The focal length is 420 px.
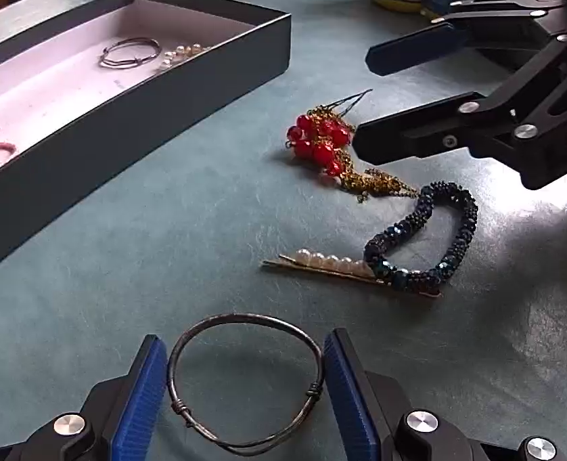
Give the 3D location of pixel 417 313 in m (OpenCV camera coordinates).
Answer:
(0.050, 0.030, 0.148)

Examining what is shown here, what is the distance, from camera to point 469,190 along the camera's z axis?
19.6 cm

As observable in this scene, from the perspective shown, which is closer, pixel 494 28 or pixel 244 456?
pixel 244 456

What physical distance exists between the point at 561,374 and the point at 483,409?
1.62 inches

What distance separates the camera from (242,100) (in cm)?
24.1

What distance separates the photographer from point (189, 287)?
15.2cm

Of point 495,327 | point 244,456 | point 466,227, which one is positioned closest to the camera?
point 244,456

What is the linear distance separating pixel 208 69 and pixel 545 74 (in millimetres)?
160

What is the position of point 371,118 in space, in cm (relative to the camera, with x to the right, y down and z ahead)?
(5.2, -6.5, 23.4)

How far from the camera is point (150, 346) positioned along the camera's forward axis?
10.8 centimetres

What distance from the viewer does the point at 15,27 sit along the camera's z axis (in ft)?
1.217

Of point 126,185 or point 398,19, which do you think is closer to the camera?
point 126,185

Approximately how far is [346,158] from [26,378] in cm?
17.0

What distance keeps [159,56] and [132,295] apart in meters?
0.206

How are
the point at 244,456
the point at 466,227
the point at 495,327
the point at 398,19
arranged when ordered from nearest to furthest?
the point at 244,456 < the point at 495,327 < the point at 466,227 < the point at 398,19

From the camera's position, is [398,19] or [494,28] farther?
[398,19]

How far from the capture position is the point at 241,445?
0.113 meters

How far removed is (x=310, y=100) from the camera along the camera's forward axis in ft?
0.799

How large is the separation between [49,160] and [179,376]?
0.339 feet

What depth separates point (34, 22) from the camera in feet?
1.233

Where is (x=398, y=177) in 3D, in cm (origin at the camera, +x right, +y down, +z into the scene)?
(5.7, -2.6, 19.9)

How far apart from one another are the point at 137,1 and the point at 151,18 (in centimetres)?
2.3

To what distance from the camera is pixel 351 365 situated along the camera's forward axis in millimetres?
100
